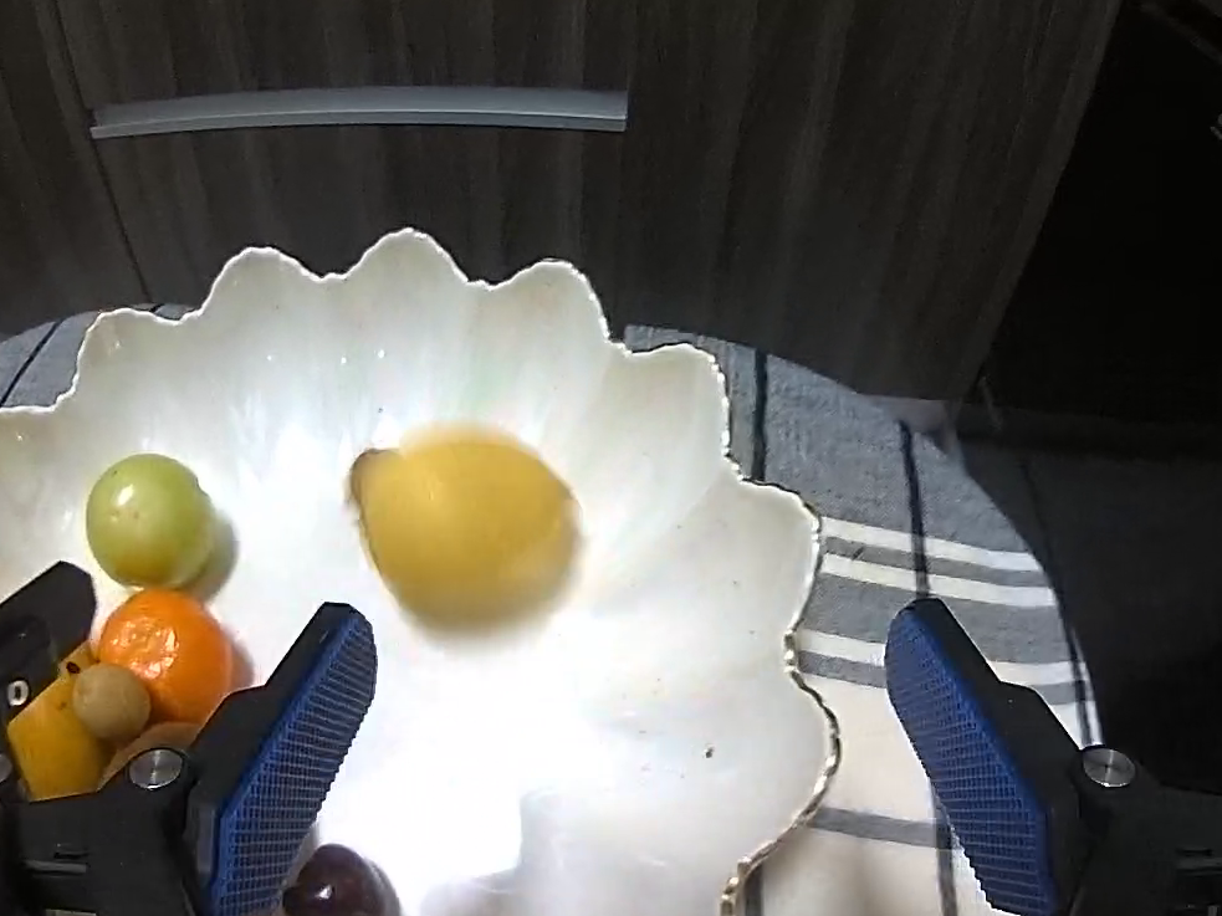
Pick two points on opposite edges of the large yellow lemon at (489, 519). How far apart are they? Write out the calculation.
Actual size ≈ 6.6 cm
Edges: (370, 553), (572, 496)
Size in the image = √((572 − 370)² + (553 − 496)²) = 210 px
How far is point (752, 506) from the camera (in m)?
0.21
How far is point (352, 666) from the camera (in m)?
0.10
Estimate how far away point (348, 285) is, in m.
0.27
